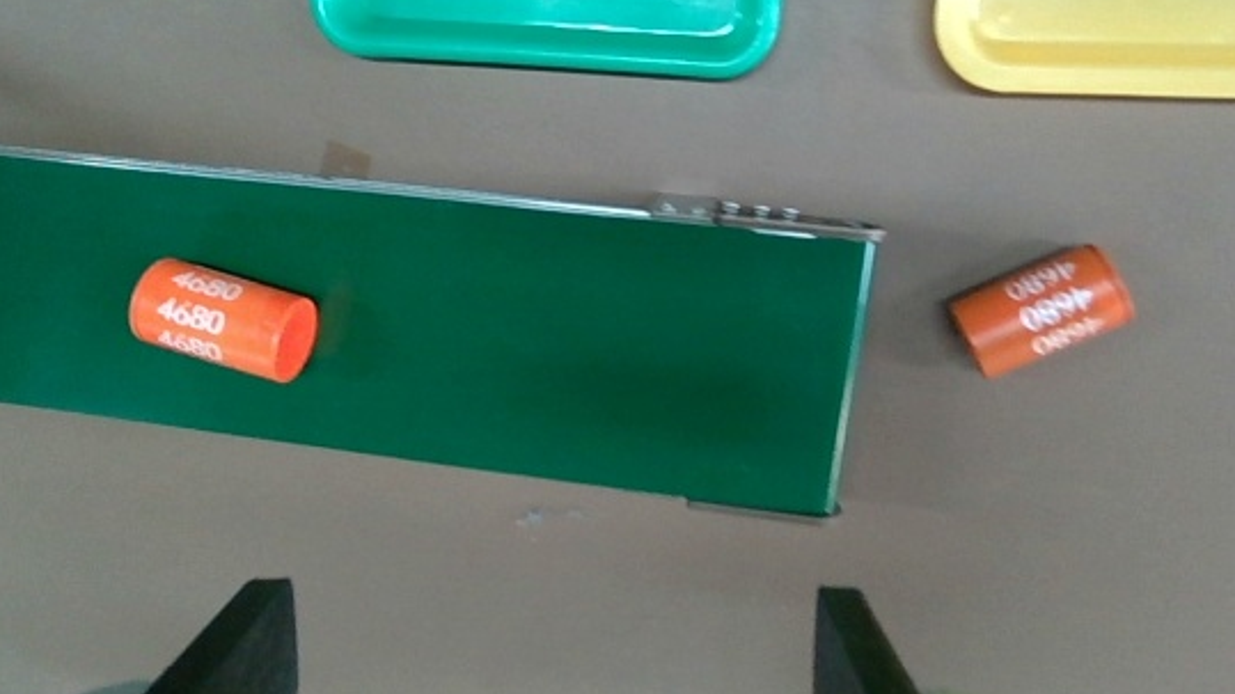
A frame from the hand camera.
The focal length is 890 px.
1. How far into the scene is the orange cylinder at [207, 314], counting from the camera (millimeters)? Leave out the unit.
461
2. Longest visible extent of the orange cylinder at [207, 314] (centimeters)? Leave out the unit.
9.8
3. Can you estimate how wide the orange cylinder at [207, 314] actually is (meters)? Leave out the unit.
0.044
